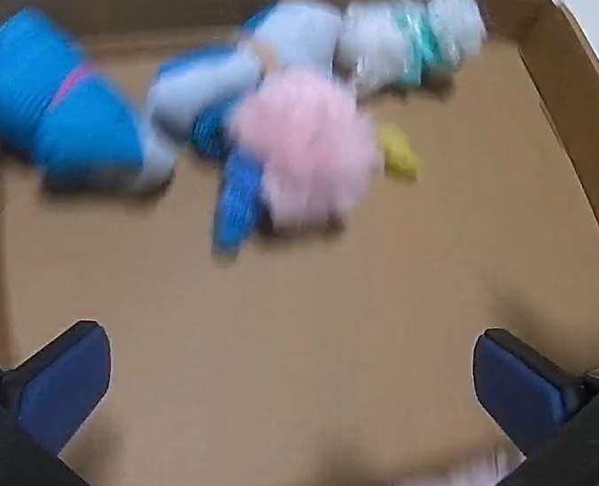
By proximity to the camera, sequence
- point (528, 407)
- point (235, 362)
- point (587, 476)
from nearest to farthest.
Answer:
point (587, 476) < point (528, 407) < point (235, 362)

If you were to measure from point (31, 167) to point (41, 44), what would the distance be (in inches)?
2.17

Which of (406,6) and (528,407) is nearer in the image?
(528,407)

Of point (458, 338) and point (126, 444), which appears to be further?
point (458, 338)

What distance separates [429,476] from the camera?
9.89 inches

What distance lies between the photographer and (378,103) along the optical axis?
336 mm

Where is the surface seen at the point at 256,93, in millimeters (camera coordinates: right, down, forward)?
(-17, -61, 264)

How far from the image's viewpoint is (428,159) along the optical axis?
331 millimetres

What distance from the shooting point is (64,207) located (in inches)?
10.74

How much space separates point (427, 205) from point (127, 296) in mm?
148

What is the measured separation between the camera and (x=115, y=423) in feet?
0.798

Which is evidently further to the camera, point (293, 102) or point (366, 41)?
point (366, 41)

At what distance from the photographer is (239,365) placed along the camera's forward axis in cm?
26.6

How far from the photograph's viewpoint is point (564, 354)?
0.304 m

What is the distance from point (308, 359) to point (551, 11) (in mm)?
245

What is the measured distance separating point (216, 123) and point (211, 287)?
2.73 inches

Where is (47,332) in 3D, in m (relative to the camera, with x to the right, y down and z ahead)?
(-0.100, 0.037, 0.251)

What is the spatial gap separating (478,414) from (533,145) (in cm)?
16.0

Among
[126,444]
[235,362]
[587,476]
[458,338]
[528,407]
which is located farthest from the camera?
[458,338]

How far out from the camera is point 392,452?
263 mm

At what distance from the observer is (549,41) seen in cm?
35.8

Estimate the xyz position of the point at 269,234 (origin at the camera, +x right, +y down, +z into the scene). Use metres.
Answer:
(-0.013, -0.004, 0.292)

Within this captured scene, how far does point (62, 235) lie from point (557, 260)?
0.241m
